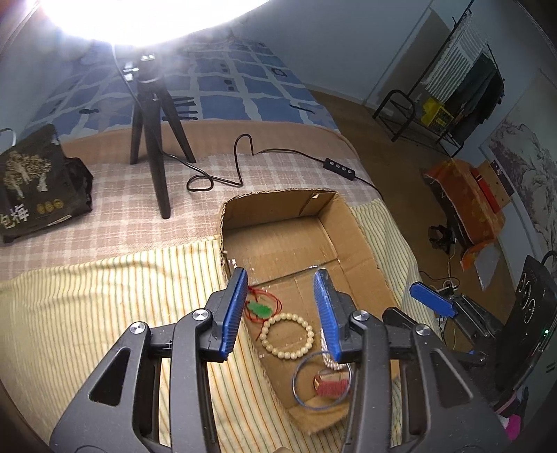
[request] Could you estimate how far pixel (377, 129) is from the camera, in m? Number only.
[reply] 1.517
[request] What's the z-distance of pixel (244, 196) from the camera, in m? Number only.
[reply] 0.234
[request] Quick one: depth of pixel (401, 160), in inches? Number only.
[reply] 53.9
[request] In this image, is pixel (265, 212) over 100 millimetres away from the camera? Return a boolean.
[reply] true
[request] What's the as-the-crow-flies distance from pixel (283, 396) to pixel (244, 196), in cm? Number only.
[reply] 23.6
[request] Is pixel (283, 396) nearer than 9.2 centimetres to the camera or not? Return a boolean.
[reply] false
